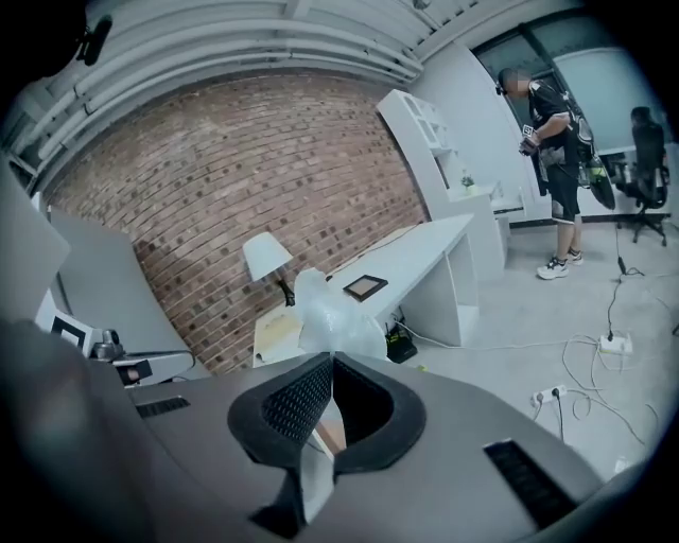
How far back from the lens is the wad? Tell me briefly.
Answer:
I'd estimate 11.4 cm.
